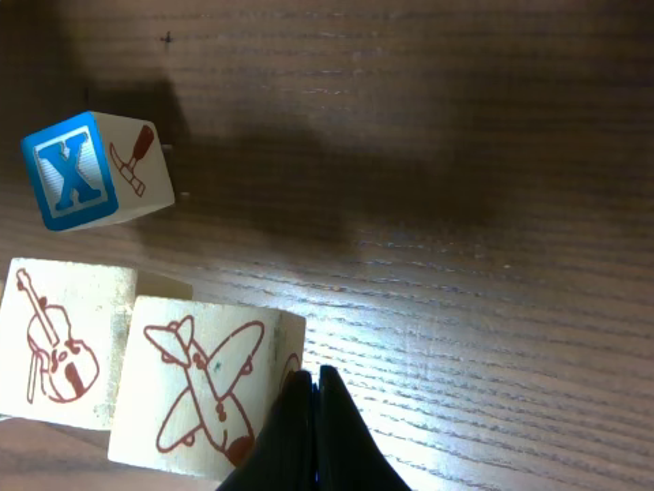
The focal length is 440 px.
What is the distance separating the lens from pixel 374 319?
141 millimetres

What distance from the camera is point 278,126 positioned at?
13.9 centimetres

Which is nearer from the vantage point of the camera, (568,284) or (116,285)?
(116,285)

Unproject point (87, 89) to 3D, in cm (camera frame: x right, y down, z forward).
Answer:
(-8.6, -5.6, 15.3)

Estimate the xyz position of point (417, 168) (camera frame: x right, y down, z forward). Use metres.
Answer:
(0.026, -0.023, 0.132)

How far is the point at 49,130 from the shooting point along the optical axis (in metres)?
0.124

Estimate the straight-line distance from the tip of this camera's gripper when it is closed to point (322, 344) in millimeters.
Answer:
52

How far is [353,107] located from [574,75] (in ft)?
0.193

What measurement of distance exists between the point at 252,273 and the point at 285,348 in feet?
0.208

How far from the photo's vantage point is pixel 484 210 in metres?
0.129

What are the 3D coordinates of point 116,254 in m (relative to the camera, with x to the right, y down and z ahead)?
(-0.079, 0.003, 0.160)

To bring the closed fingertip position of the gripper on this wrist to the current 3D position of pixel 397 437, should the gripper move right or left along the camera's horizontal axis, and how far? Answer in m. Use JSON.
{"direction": "right", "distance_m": 0.028}

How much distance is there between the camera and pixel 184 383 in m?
0.083

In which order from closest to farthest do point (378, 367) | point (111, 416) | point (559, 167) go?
1. point (111, 416)
2. point (559, 167)
3. point (378, 367)

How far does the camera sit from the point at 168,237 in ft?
0.506

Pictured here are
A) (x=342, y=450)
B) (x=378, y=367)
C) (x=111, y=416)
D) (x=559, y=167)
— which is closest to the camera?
(x=342, y=450)

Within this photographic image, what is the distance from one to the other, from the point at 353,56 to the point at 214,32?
0.046 metres

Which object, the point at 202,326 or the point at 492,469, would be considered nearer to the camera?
the point at 202,326

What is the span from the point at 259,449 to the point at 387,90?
10.5 centimetres

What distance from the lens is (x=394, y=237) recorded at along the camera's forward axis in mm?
136

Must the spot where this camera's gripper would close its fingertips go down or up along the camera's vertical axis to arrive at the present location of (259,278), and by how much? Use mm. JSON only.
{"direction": "up", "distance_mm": 23}

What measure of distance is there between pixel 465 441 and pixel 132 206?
125mm

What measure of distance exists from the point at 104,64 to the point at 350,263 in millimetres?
110

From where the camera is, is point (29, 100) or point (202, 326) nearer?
point (202, 326)

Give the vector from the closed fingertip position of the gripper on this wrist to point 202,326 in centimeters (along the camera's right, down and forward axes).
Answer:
(-1.9, -1.9, -0.9)

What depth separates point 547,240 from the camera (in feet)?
0.416

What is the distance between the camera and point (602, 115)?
4.69 inches
